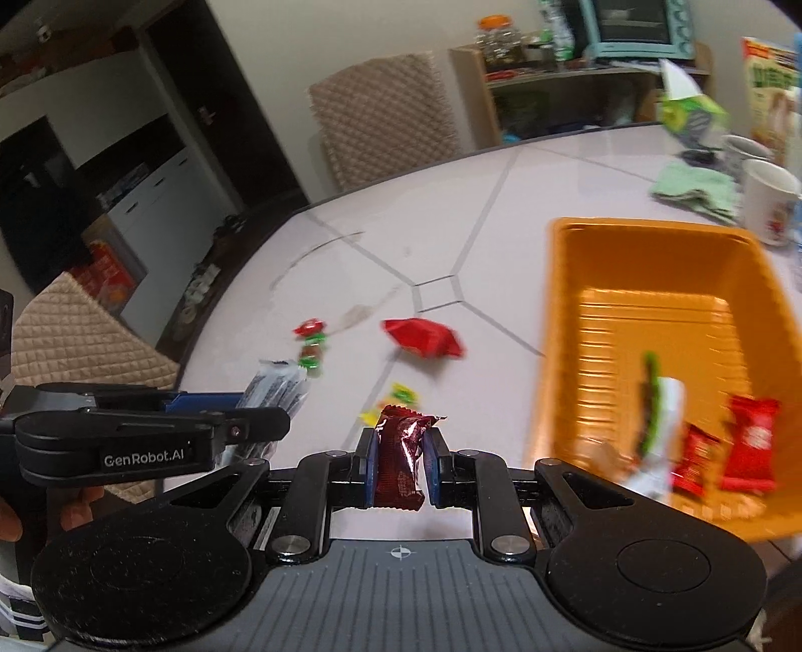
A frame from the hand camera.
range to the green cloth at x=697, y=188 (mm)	332
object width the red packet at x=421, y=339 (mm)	33
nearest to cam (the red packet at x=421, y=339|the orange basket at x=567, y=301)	orange basket
